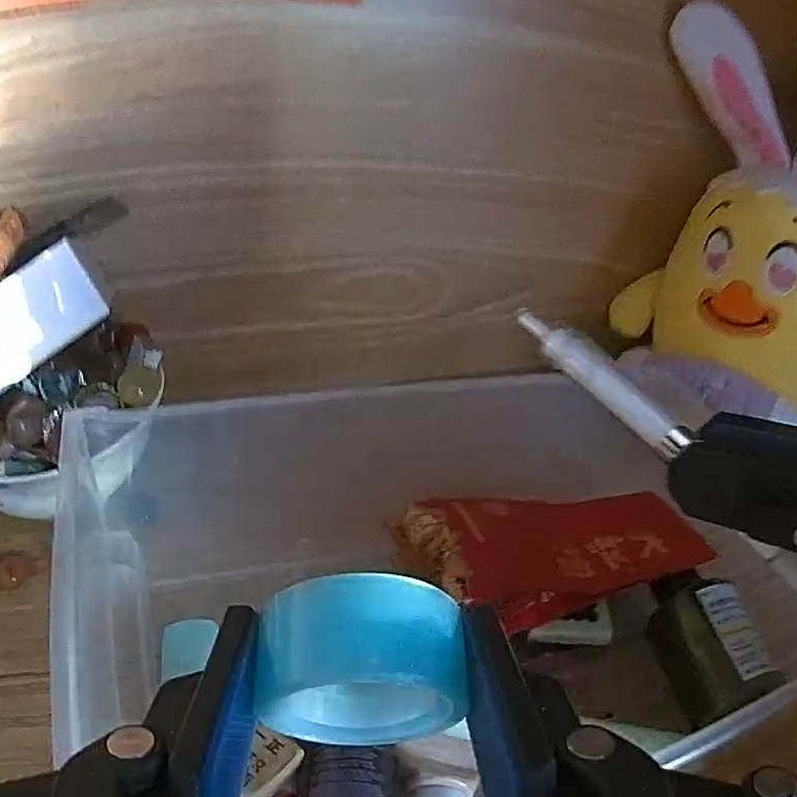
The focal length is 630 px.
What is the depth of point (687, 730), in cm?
19.7
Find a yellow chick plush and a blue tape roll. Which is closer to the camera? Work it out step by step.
Yellow chick plush: pixel (774, 284), depth ≈ 26.2 cm
Blue tape roll: pixel (361, 659), depth ≈ 9.3 cm
Comparison: 9.3 < 26.2
Closer: blue tape roll
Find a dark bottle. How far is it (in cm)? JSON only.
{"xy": [713, 638], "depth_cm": 19.6}
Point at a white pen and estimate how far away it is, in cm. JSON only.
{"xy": [600, 387], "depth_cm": 15.6}
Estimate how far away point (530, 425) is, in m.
0.26
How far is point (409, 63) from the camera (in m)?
0.25
